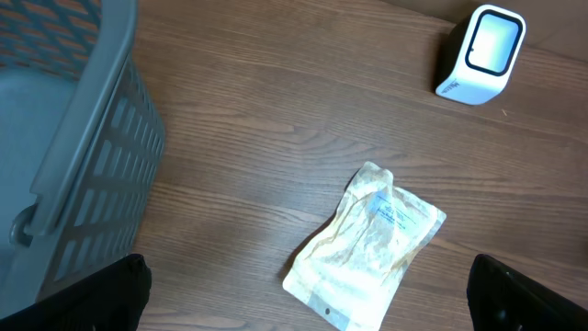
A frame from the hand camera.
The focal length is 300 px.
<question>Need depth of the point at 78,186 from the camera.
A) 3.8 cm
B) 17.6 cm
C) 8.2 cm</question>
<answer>B</answer>
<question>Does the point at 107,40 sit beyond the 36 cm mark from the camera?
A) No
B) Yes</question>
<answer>A</answer>
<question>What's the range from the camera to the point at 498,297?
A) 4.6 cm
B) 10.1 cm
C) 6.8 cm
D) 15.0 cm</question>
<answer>C</answer>
